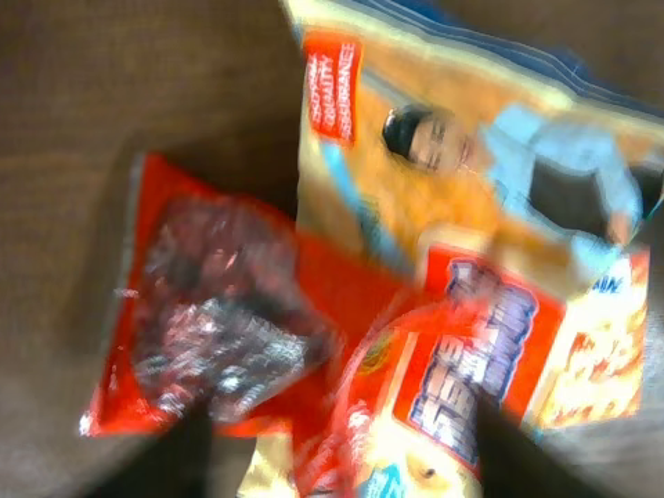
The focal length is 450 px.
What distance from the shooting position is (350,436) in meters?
0.15

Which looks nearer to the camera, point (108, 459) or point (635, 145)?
point (635, 145)

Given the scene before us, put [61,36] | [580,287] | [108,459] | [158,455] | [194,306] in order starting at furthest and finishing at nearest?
[108,459], [61,36], [194,306], [580,287], [158,455]

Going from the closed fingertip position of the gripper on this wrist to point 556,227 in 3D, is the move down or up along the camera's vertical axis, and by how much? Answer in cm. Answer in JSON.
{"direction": "up", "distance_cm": 3.9}

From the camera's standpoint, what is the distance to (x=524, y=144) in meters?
0.11

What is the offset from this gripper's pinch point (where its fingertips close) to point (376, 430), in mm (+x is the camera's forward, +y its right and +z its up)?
(80, 16, -37)

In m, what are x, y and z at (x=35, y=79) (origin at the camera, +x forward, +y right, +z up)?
(0.173, -0.113, 0.065)

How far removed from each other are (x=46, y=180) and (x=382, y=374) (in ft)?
0.50

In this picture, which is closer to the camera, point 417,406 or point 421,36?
point 421,36

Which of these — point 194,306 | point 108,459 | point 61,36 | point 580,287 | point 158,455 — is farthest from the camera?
point 108,459

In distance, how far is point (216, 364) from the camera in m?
0.15

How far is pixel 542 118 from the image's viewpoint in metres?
0.12

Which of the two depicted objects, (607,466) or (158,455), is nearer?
(158,455)

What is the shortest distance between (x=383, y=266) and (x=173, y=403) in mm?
86

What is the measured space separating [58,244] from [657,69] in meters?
0.26

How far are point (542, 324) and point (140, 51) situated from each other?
0.17 metres

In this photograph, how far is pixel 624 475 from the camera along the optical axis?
0.755 ft

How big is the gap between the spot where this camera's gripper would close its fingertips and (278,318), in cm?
5.7

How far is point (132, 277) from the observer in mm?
160

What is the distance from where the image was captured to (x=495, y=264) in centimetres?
12.1

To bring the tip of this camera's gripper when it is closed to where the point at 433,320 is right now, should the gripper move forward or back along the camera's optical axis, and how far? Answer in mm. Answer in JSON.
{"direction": "forward", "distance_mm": 50}

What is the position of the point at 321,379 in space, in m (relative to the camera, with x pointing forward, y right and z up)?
(0.143, -0.003, -0.042)

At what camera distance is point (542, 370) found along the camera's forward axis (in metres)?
0.13

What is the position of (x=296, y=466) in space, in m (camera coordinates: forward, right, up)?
(0.140, -0.011, -0.068)

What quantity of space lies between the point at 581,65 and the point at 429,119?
110 millimetres

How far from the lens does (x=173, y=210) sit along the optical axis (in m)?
0.16

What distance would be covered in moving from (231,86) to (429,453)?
162 mm
